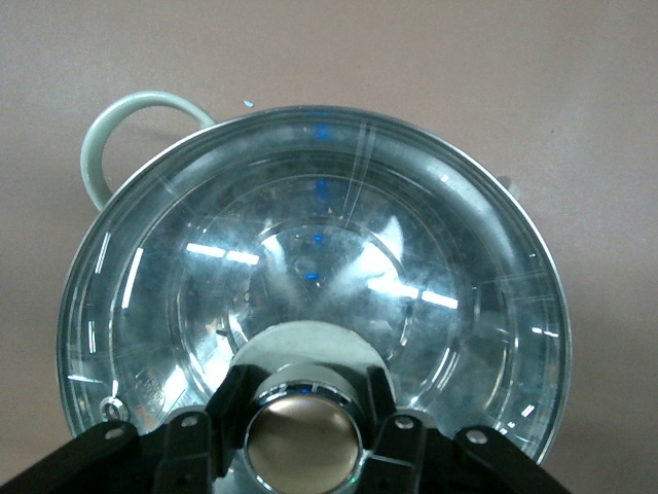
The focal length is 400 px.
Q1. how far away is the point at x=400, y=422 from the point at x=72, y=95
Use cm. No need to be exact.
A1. 33 cm.

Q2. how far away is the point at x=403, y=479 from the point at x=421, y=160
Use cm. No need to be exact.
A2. 14 cm.

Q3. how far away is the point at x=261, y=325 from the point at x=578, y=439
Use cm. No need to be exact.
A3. 30 cm.

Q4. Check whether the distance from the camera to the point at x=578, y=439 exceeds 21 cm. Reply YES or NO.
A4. YES.

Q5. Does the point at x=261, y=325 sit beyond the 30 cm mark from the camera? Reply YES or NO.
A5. NO.

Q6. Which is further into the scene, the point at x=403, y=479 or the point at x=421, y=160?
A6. The point at x=421, y=160.

